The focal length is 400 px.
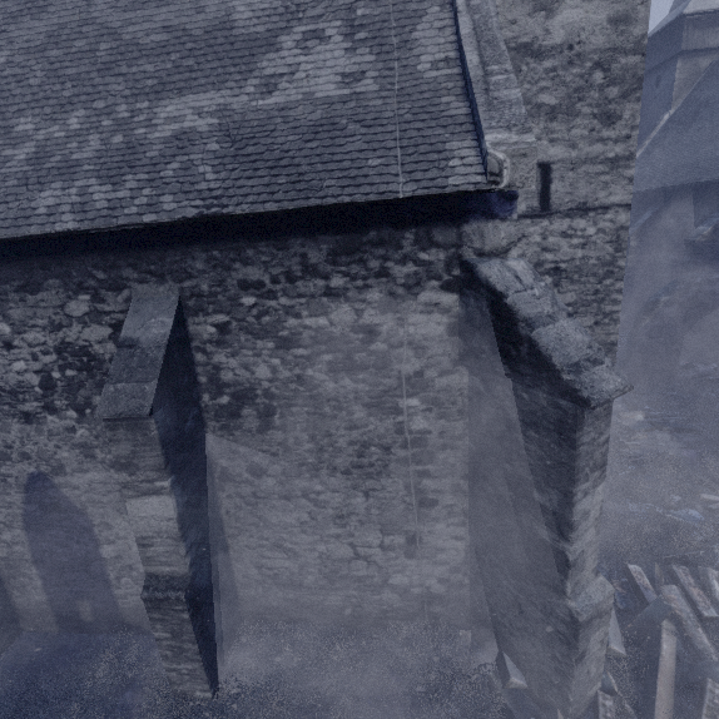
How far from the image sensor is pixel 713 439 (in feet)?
37.4

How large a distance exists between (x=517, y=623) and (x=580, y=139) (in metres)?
7.25

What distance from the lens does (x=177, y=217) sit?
4.40 meters

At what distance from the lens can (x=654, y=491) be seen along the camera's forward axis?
9458 mm

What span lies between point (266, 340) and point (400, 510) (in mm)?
3174

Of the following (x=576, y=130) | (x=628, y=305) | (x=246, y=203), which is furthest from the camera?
(x=628, y=305)

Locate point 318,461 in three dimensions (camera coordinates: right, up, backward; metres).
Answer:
(-0.60, -1.47, -5.86)

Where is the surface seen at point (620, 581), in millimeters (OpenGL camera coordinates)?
(4405, -3747, -7106)

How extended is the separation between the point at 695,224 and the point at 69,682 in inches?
959

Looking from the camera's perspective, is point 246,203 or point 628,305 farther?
point 628,305

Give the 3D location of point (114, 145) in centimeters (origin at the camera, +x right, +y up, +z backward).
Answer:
(-320, 279, -502)

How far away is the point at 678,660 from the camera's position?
5.91 metres

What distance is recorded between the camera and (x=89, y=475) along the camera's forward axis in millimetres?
6219

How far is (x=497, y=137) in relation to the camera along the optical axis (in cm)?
402

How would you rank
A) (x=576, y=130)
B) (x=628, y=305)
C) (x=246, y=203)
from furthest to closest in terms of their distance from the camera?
(x=628, y=305) > (x=576, y=130) > (x=246, y=203)

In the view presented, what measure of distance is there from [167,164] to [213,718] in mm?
7397

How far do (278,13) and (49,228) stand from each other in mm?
4246

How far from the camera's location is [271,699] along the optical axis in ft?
18.9

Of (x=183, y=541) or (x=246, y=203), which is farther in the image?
(x=183, y=541)

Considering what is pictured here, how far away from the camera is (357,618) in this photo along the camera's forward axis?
22.1 feet

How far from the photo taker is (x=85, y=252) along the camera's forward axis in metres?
5.11

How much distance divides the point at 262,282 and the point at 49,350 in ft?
11.0

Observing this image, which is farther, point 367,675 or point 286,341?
point 367,675
